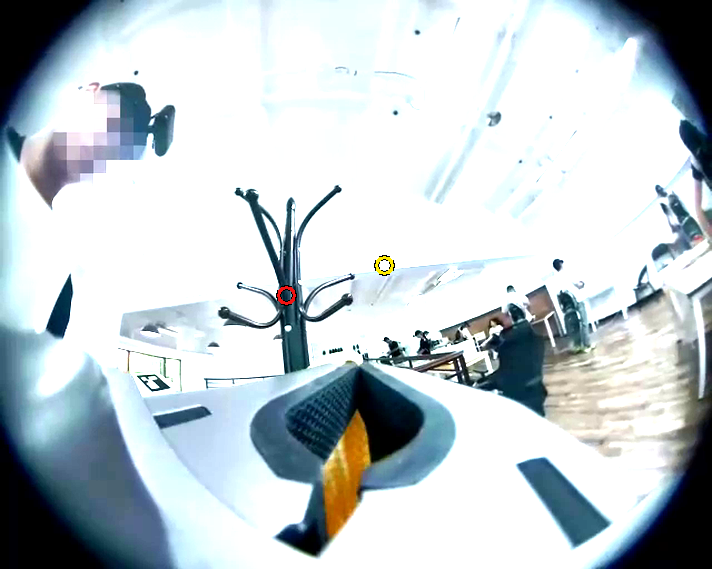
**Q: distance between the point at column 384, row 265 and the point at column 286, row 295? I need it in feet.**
5.9

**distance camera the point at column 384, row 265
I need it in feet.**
6.7

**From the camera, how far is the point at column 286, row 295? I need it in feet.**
1.1

